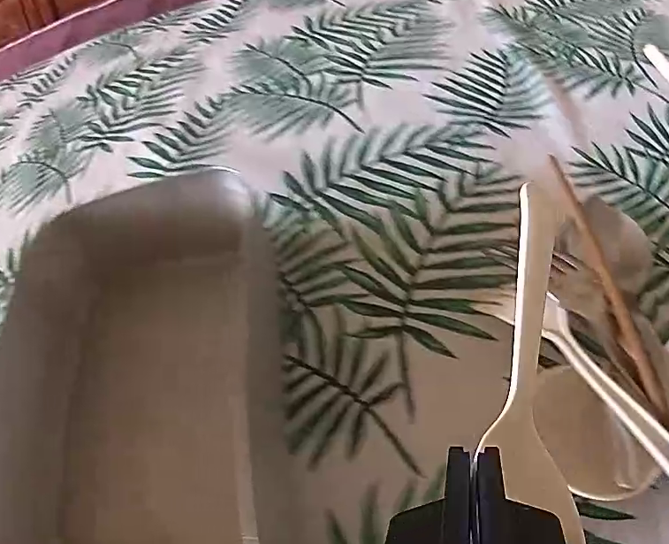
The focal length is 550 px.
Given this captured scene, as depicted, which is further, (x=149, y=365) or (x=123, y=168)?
(x=123, y=168)

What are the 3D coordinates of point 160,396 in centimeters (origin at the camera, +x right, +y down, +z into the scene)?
(-7.9, 5.2, 22.9)

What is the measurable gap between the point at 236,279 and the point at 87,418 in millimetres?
97

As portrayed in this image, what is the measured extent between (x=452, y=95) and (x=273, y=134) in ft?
0.382

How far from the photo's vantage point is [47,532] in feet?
0.622

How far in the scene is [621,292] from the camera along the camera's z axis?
0.191m

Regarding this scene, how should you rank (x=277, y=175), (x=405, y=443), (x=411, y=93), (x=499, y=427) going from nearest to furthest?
(x=499, y=427)
(x=405, y=443)
(x=277, y=175)
(x=411, y=93)

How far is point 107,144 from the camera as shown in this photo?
384 millimetres

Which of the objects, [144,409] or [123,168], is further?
[123,168]

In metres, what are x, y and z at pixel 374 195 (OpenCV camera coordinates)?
(0.020, -0.040, 0.284)

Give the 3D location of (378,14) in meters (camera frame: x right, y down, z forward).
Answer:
(0.027, -0.223, 0.435)

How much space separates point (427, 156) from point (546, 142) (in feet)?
0.228

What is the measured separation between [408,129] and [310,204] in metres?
0.079

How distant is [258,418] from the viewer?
0.551 feet

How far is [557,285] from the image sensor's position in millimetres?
196

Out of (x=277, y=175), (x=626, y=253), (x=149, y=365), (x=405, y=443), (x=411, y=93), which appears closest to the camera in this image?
(x=405, y=443)

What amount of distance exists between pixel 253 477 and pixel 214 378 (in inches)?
3.45

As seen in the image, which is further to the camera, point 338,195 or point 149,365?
point 338,195

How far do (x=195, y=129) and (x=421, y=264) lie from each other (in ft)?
0.670

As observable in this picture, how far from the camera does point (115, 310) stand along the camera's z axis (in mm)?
266

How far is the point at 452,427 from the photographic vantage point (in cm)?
19.5

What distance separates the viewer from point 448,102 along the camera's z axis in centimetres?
33.0

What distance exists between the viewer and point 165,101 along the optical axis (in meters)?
0.403
